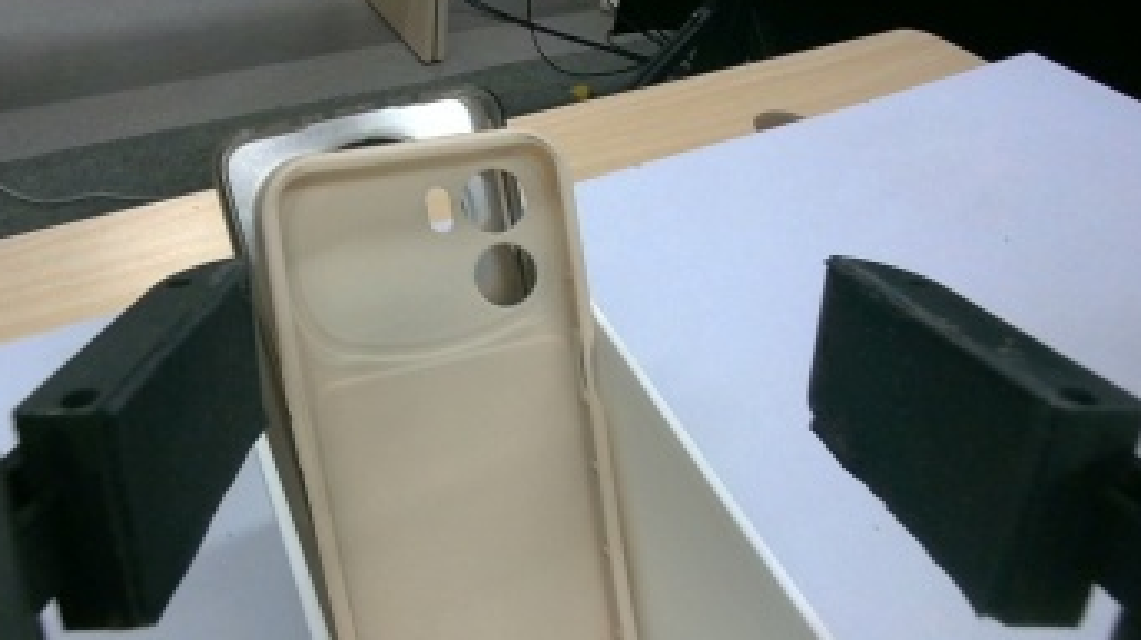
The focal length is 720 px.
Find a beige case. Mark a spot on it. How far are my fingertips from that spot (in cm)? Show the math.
Where the fingertips would meet: pixel (541, 293), depth ≈ 11.4 cm
Beige case: pixel (426, 293), depth ≈ 19.9 cm
Forward = object depth − fingertip depth = 19.9 − 11.4 = 8.5 cm
Right of the fingertips ≈ -2.5 cm
Down from the fingertips ≈ 0.6 cm
Total distance = √(forward² + right² + down²) = √(8.5² + (-2.5)² + 0.6²) = 8.9 cm
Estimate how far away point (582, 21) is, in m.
2.023
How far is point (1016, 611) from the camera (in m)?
0.067
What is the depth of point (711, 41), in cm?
149.2
